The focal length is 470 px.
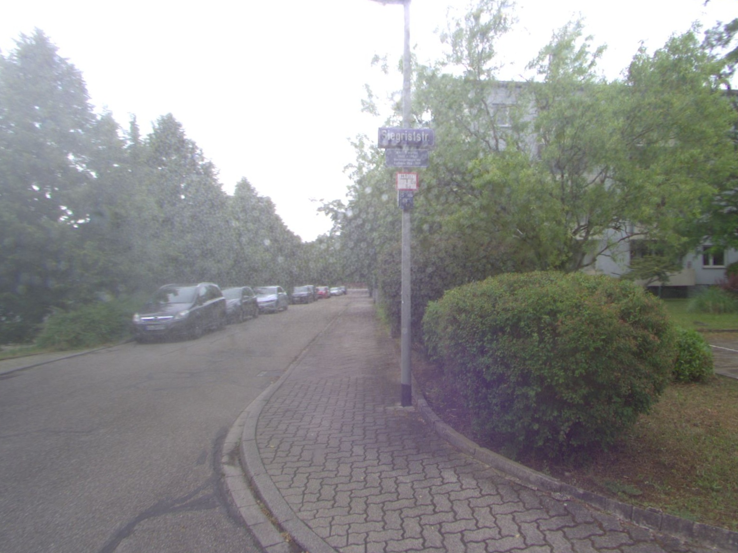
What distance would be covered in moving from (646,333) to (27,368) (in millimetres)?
10732

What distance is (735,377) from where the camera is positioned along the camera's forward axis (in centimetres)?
715

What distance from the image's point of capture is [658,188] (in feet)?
20.8

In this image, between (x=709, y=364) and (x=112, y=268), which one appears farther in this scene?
(x=112, y=268)

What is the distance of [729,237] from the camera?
18265 mm

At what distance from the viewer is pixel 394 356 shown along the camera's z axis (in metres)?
8.94

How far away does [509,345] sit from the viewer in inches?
134

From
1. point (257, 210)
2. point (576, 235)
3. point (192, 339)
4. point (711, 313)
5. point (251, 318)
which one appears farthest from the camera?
point (257, 210)

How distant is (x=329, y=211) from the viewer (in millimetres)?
22571

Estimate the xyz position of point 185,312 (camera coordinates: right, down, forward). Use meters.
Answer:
(-5.15, 0.97, 13.36)

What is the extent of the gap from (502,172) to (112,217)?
46.5 ft

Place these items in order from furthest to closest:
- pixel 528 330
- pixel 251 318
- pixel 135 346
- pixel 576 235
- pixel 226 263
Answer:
pixel 226 263 → pixel 251 318 → pixel 135 346 → pixel 576 235 → pixel 528 330

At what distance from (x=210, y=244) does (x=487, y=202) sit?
2172cm

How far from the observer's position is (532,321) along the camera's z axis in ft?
11.2

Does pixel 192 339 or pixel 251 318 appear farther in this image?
pixel 251 318

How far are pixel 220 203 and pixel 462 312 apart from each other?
80.5 feet

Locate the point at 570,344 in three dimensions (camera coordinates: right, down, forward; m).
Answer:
(1.40, 0.46, 3.19)

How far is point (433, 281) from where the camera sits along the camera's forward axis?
6239 millimetres

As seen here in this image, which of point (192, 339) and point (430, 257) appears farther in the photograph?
point (192, 339)

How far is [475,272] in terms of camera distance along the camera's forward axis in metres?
6.31

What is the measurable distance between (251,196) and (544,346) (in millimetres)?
43366

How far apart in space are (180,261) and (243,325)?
343 inches

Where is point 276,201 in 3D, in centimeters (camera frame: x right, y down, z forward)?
(-1093, -862, 5647)
